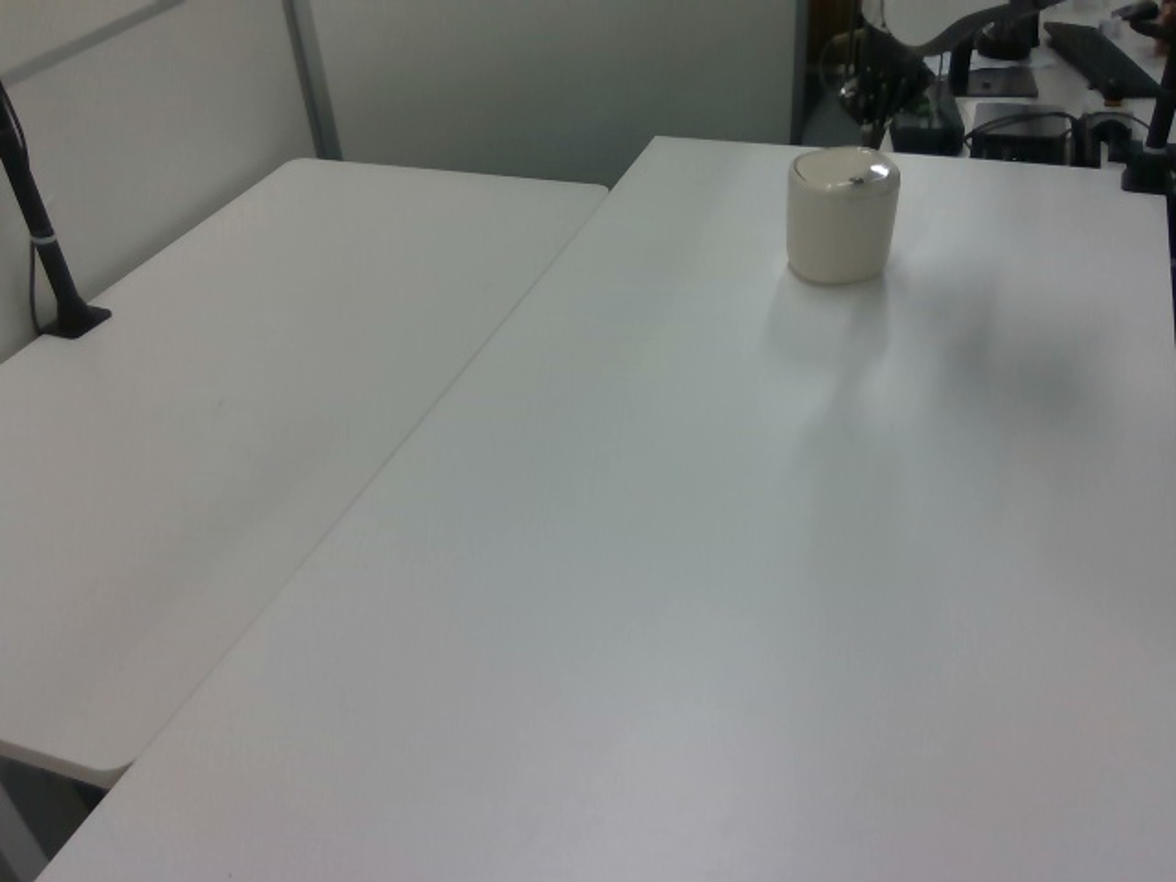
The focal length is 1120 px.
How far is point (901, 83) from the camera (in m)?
1.32
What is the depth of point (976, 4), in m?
1.04
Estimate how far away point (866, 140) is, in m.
1.39
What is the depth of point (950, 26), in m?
1.07
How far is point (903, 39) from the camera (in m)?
1.11
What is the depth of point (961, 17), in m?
1.05
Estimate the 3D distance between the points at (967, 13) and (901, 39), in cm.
7.5
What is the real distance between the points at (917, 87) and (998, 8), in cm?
32.2
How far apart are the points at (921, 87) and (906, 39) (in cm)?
26.0
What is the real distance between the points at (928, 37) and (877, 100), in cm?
24.3
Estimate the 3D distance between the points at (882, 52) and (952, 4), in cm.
21.3
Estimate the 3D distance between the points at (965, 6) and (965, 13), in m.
0.007
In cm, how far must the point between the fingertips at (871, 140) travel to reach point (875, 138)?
1.8
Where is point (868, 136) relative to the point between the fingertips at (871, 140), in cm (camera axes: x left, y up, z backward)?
0.9, -0.1, 1.9
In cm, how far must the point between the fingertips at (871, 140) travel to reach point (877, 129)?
3.1
